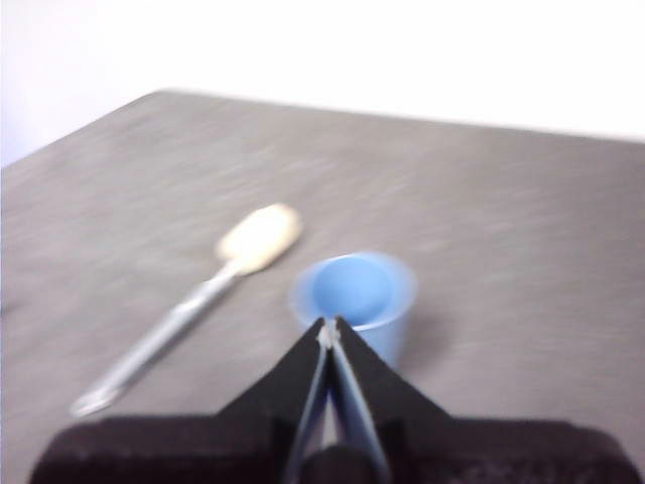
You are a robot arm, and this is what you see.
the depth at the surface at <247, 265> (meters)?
around 0.515 m
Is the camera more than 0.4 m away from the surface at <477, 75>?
yes
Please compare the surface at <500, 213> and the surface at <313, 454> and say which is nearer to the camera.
the surface at <313, 454>
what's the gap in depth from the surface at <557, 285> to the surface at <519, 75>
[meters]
around 0.234 m
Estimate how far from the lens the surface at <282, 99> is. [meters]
around 0.897 m
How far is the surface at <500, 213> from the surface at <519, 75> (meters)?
around 0.268 m
